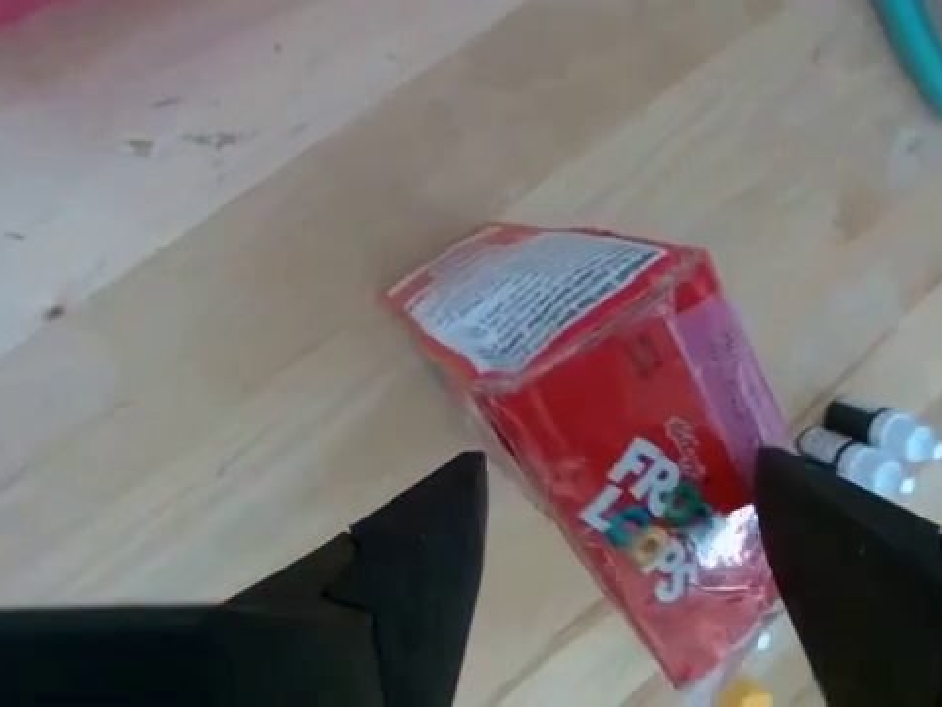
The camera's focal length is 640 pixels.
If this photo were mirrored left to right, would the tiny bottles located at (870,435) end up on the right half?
No.
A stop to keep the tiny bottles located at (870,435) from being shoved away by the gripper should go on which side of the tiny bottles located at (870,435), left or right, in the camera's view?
Right.
